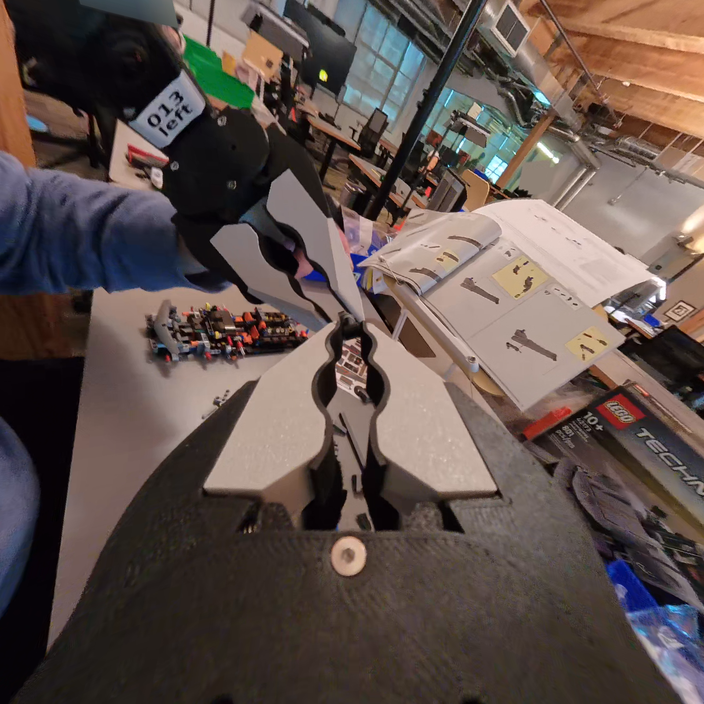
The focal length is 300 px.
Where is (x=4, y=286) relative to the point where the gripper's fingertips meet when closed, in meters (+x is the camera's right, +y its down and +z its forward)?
(-0.354, -0.052, 0.148)

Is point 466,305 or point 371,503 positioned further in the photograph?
point 466,305

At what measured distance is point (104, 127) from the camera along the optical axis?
858 mm

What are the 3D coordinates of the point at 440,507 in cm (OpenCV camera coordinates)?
(1.8, 3.3, 6.2)

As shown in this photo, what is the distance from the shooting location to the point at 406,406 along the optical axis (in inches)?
3.33

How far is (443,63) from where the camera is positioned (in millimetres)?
987

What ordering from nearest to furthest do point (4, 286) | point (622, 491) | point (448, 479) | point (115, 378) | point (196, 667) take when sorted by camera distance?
1. point (196, 667)
2. point (448, 479)
3. point (4, 286)
4. point (115, 378)
5. point (622, 491)

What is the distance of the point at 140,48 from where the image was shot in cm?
12.6

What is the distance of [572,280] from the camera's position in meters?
0.493

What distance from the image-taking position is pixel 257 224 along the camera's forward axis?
0.199 meters

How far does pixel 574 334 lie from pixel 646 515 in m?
0.265

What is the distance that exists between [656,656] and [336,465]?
39.4cm

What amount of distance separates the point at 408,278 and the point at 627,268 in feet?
1.359

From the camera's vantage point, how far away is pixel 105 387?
361 millimetres

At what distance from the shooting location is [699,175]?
473.4 centimetres

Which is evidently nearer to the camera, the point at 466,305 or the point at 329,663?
the point at 329,663

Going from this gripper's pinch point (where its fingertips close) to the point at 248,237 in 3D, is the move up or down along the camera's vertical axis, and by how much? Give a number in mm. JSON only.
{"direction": "up", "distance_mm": 54}

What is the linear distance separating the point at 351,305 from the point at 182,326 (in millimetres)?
397

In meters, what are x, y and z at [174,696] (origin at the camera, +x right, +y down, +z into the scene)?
(-0.022, 0.042, 0.036)

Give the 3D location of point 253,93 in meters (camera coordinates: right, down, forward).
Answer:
(-0.538, -1.406, 1.608)

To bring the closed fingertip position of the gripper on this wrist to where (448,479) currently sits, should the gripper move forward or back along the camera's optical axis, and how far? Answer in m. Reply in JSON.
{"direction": "back", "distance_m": 0.087}

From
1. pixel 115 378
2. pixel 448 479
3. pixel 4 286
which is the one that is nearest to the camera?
pixel 448 479

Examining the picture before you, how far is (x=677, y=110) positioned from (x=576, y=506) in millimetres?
7555

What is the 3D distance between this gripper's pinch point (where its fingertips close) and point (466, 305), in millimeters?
403

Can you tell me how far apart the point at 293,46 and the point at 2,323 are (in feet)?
5.857

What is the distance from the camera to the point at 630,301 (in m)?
2.896
